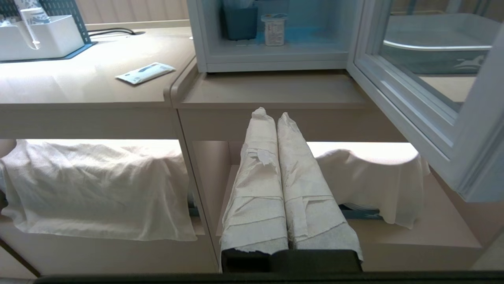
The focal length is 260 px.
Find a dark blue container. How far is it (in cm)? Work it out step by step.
Position in the image: (240, 18)
Opposite edges: (223, 24), (257, 23)
Span in pixels = √((257 - 223)² + (24 - 23)²) = 34 px
Physical span ≈ 8.7 cm
Depth = focal length · physical span / span in pixels = 260 · 8.7 / 34 = 66.5 cm
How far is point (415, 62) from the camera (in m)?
0.402
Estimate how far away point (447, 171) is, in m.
0.285
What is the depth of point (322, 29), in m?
0.720
